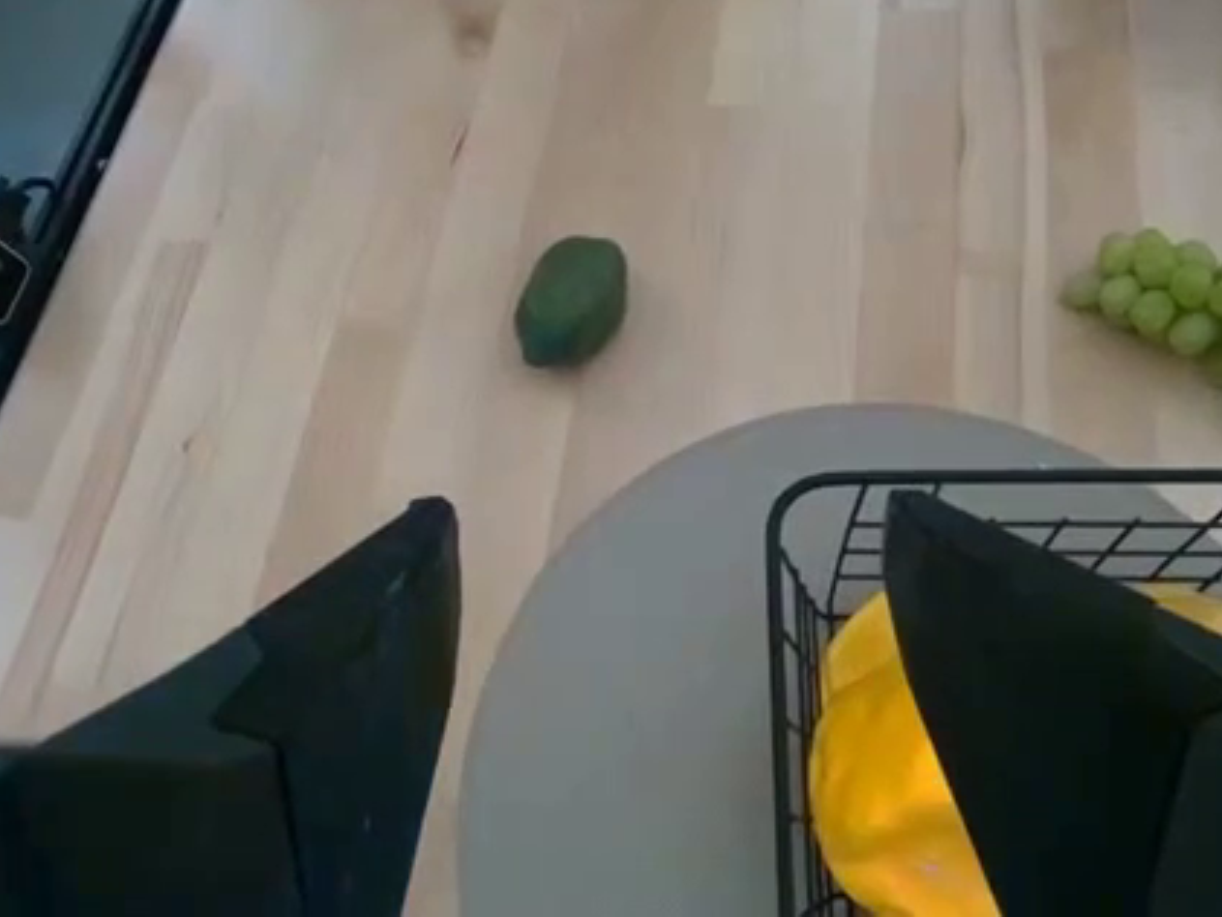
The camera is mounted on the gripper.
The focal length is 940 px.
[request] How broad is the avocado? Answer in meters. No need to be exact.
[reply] My estimate is 0.05 meters.
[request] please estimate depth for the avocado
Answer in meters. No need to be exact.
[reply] I'd say 0.47 meters.
